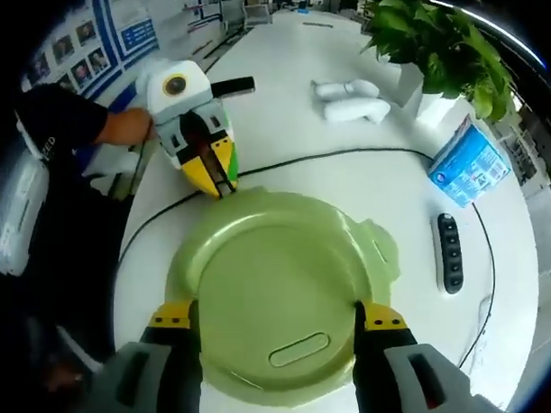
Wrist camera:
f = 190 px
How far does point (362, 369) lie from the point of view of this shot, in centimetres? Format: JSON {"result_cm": 5.6}
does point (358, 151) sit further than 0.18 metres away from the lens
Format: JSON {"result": true}
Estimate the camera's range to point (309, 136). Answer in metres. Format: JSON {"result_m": 0.280}
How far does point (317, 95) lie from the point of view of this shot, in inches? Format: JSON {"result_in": 12.4}
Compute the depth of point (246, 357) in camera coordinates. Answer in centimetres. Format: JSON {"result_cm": 9.7}
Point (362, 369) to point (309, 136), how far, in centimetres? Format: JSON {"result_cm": 28.9}
